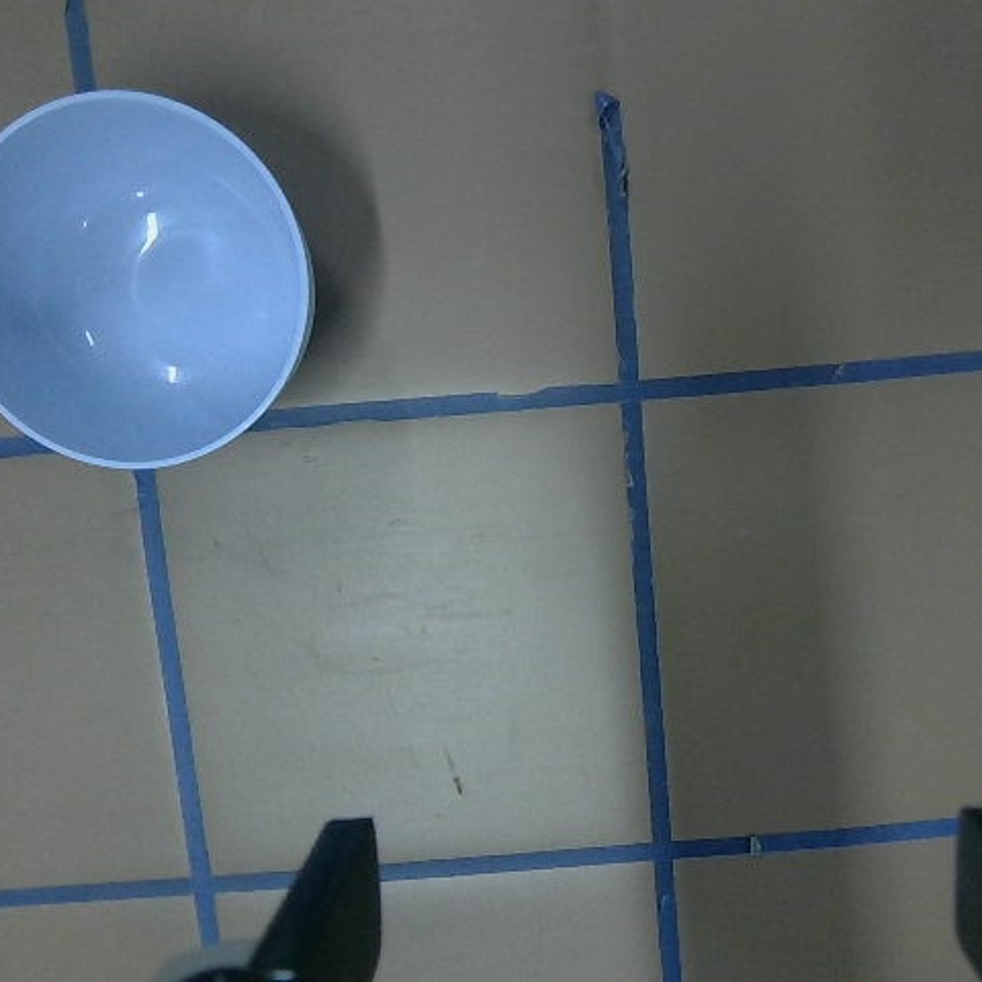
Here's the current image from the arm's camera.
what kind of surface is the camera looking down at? it's a flat, brownish-grey surface marked with a grid of blue tape.
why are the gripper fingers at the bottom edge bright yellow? they're not yellow, they're black
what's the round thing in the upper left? a bowl
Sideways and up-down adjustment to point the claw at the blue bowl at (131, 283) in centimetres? left by 22.7 / up by 12.3
